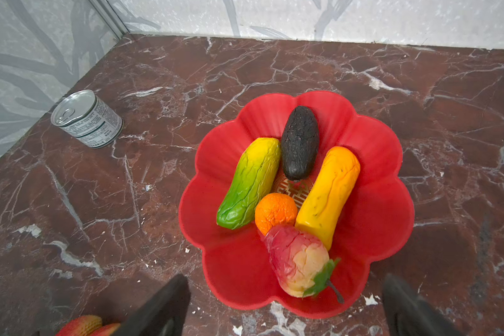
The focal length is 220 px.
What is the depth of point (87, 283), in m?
0.28
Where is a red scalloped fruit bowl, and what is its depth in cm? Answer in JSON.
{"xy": [374, 226], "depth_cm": 21.9}
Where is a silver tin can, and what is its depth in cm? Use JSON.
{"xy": [82, 115], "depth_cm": 34.5}
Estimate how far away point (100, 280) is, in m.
0.27
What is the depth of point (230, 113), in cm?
38.0
